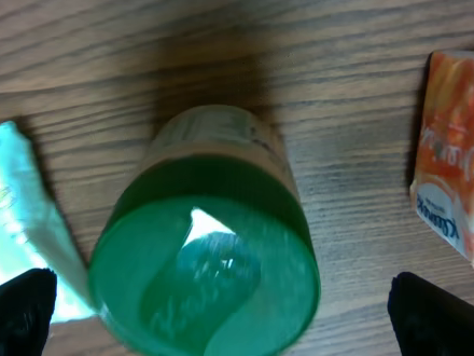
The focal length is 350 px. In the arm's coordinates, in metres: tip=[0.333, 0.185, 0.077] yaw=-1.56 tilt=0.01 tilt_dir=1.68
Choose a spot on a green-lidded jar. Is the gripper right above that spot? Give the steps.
Green-lidded jar: pixel (204, 282)
Where the gripper would land: (223, 287)
Offset right in the image ≈ -0.005 m
Offset up in the image ≈ 0.001 m
Image right, in the arm's axes = (cos(yaw), sin(yaw)) = (cos(-1.56), sin(-1.56)) = (0.011, -1.000)
Image up, in the arm's axes = (-sin(yaw), cos(yaw)) = (1.000, 0.011)
Move = offset right × image right + offset up × image up = -0.005 × (0.011, -1.000) + 0.001 × (1.000, 0.011) = (0.001, 0.005) m
Goal = tip + move = (0.333, 0.185) + (0.001, 0.005) = (0.334, 0.190) m
Length of the move = √(0.001² + 0.005²) = 0.005 m
Lined up (within 0.02 m)? 0.005 < 0.02, so yes
